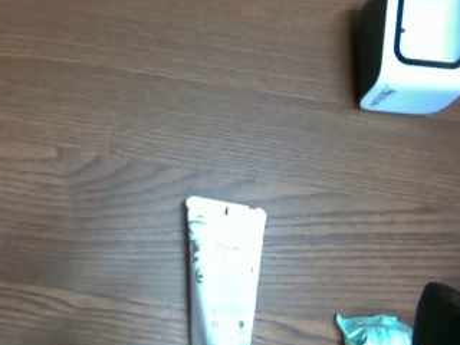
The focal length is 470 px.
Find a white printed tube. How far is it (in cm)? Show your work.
Position in the image: (226, 223)
Edge pixels: (191, 299), (255, 299)
Span in pixels = 255 - 191 = 64 px
Actual span ~ 5.3 cm
Depth = focal length * actual span / span in pixels = 470 * 5.3 / 64 = 38.9 cm
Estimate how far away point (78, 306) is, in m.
0.397
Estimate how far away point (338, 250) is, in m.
0.435
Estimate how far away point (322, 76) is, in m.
0.487
